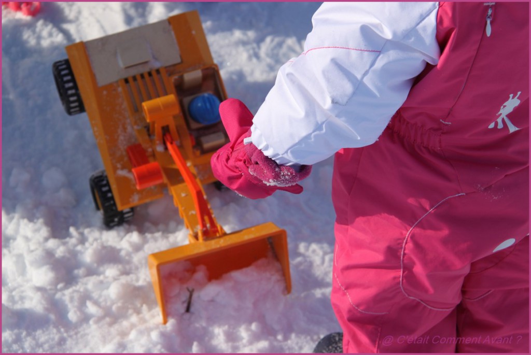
### Say which is more distant from the camera: the red toy lever near <194, 190> or the pink snow pants. Answer in a sentence.
Ranking the red toy lever near <194, 190> and the pink snow pants by depth, the farther comes out as the red toy lever.

### Set the gripper width for the pink snow pants: how wide is it? Answer in a sentence.
In reality, the pink snow pants is 0.29m wide.

### width of the orange toy bulldozer? Answer in a sentence.
The real-world width of the orange toy bulldozer is close to 0.24m.

